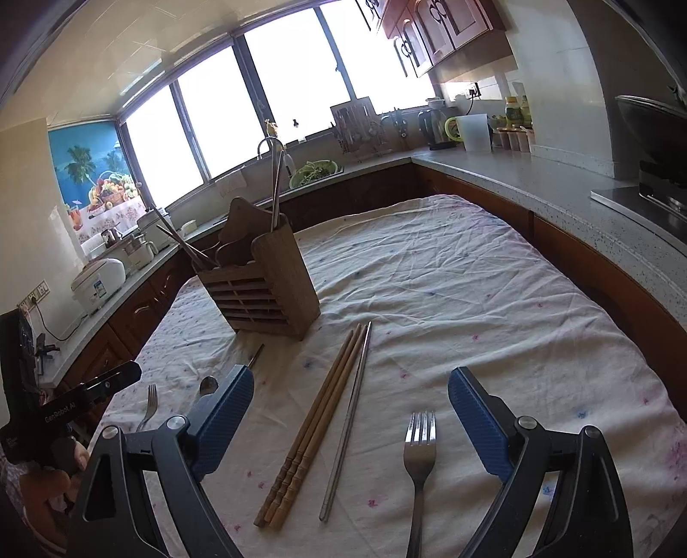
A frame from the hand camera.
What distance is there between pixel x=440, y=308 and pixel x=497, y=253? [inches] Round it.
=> ~5 inches
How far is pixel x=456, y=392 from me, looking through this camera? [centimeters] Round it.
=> ~10 centimeters
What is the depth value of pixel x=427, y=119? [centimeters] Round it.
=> ~108 centimeters
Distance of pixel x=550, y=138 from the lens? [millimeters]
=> ~512 millimeters
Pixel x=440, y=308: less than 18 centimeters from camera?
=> no
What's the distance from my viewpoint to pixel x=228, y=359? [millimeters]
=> ~336 millimeters
